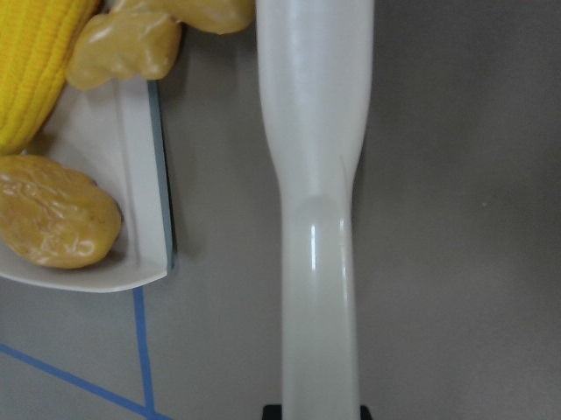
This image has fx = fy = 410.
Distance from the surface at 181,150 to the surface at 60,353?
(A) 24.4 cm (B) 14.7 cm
A

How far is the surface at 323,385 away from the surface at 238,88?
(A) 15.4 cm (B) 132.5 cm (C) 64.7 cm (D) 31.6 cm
A

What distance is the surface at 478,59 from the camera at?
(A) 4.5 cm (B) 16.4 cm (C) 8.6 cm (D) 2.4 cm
B

